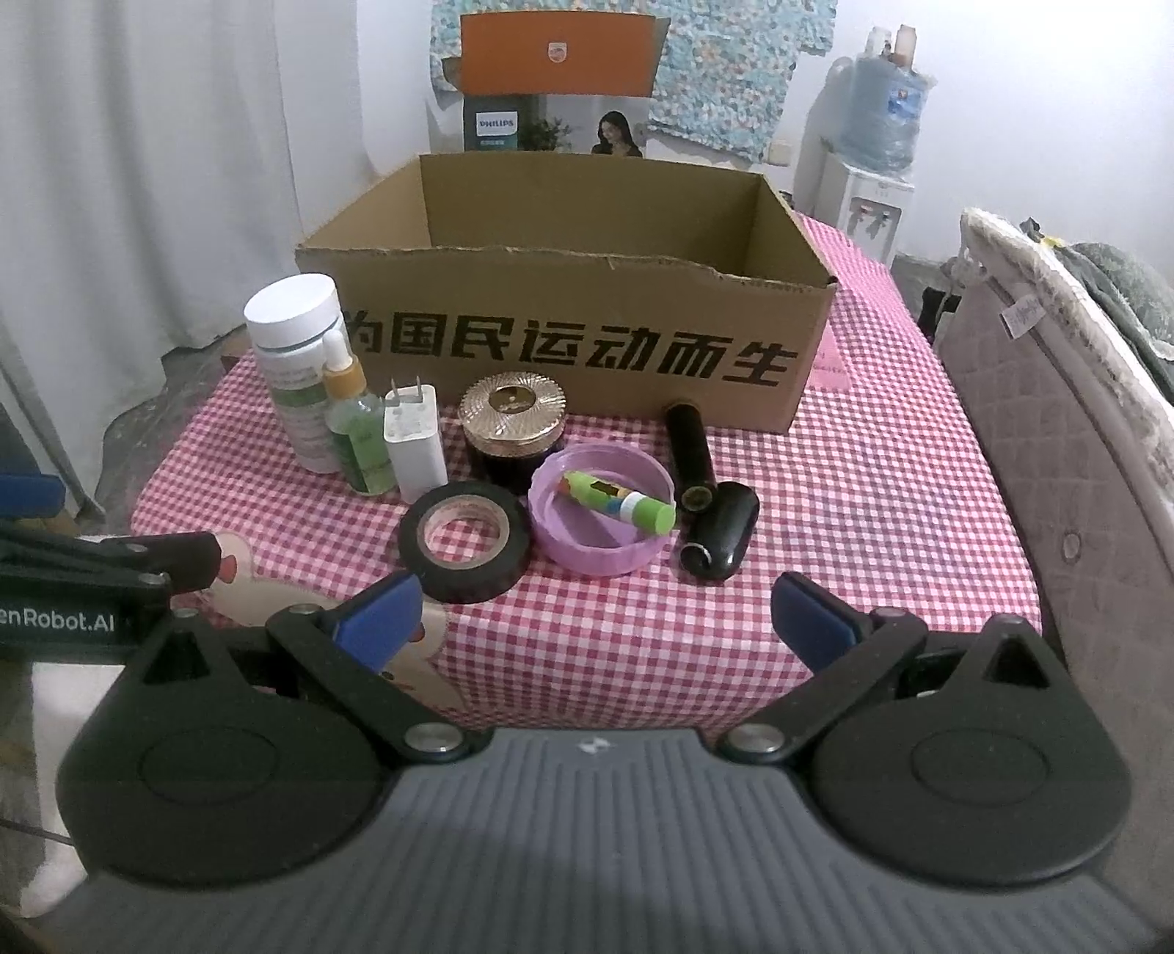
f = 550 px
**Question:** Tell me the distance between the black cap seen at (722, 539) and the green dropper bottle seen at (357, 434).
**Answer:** Approximately 19.4 cm.

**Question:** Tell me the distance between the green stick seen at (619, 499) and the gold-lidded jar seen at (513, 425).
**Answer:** Approximately 6.7 cm.

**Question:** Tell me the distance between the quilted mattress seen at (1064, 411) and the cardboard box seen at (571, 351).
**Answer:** Approximately 60.8 cm.

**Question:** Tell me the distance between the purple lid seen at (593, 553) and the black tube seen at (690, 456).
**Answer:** Approximately 8.1 cm.

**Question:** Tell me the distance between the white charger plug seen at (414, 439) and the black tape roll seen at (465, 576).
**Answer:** Approximately 7.3 cm.

